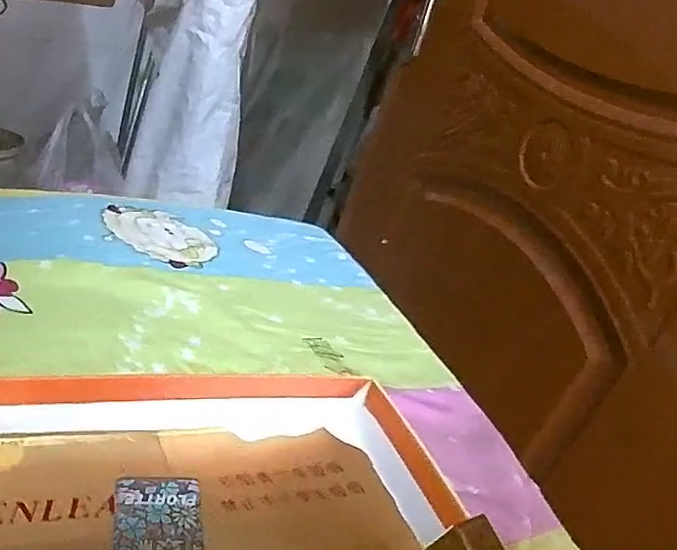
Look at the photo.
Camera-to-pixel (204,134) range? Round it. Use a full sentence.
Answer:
From the lens, pixel (204,134) is about 52 in away.
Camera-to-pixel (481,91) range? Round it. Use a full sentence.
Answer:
From the lens, pixel (481,91) is about 33 in away.
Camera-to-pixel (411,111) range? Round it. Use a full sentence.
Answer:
From the lens, pixel (411,111) is about 39 in away.
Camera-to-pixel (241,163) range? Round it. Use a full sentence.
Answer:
From the lens, pixel (241,163) is about 65 in away.
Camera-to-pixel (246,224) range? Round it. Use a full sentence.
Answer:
From the lens, pixel (246,224) is about 22 in away.
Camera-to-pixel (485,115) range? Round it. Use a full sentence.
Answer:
From the lens, pixel (485,115) is about 33 in away.
